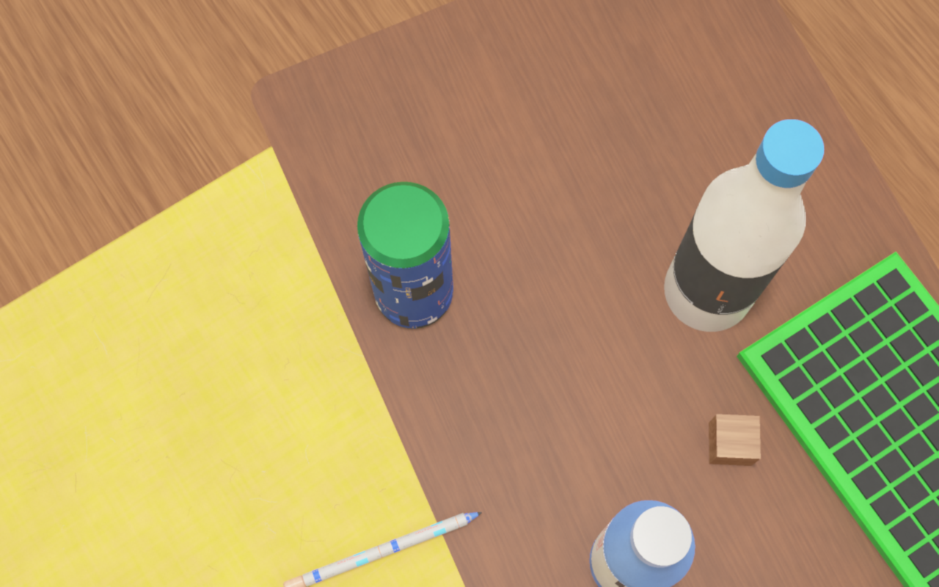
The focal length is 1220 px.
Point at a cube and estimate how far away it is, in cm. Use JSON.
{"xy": [734, 439], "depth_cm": 76.5}
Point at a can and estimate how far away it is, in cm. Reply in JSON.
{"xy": [407, 253], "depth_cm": 69.1}
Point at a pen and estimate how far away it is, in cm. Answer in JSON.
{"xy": [381, 550], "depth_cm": 76.5}
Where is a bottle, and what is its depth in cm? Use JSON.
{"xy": [643, 547], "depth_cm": 62.7}
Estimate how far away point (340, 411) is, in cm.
80.0
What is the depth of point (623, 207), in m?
0.842
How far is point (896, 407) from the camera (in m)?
0.785
